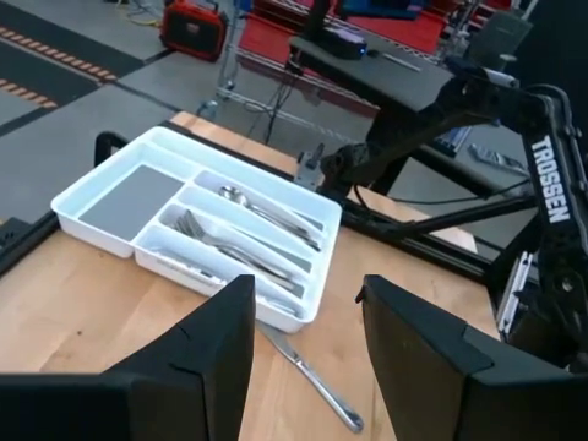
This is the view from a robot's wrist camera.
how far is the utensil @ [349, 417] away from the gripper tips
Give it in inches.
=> 17.3 inches
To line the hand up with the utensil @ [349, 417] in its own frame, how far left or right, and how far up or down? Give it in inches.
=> 3.0 inches to the right, then 13.1 inches down
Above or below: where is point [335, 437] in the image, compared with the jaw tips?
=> below
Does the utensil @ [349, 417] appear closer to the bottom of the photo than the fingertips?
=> yes
